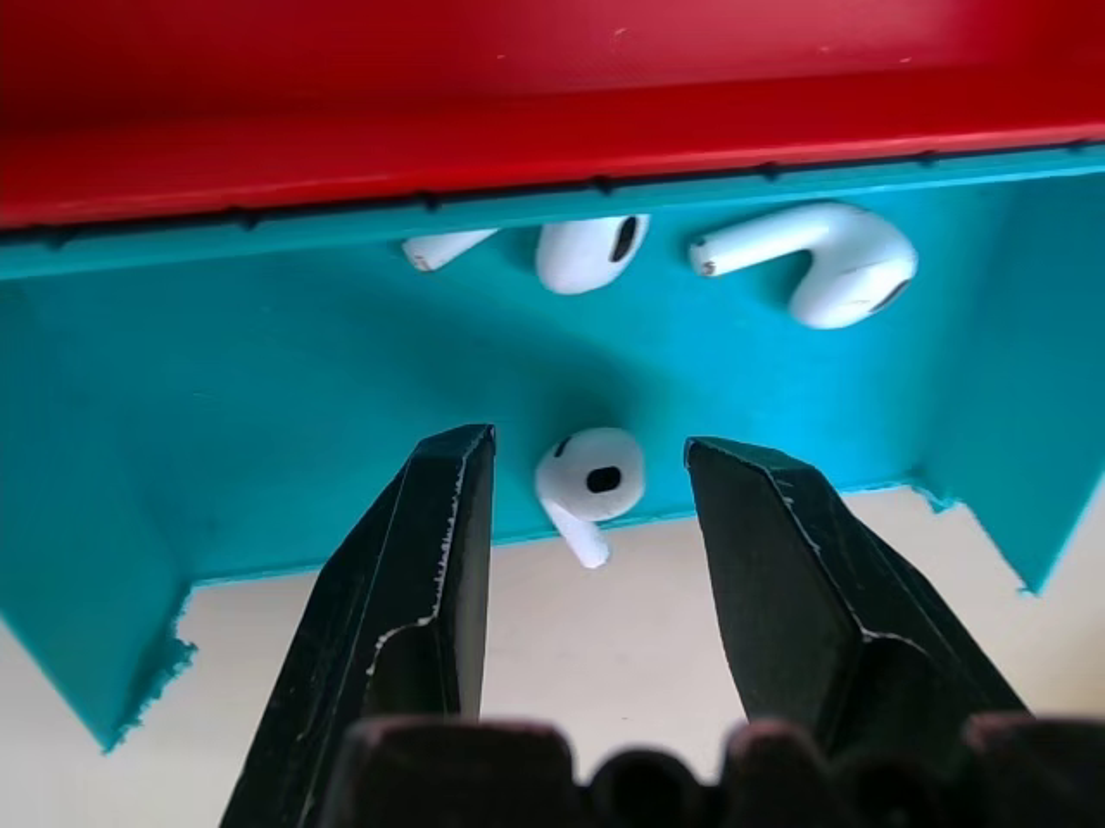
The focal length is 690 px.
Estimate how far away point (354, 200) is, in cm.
6.2
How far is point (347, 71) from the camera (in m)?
0.07
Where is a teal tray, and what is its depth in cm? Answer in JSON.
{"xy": [301, 357], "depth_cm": 9.2}
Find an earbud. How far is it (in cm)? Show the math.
Pixel: (580, 254)
Endpoints: (538, 261), (636, 251)
Apparent size = sqrt((636 - 538)**2 + (261 - 251)**2) = 99 px
True size ~ 1.2 cm
Distance = focal length * true size / apparent size = 690 * 1.2 / 99 = 8.4 cm
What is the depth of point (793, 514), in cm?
7.2
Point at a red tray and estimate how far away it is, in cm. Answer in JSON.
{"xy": [159, 107], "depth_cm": 7.4}
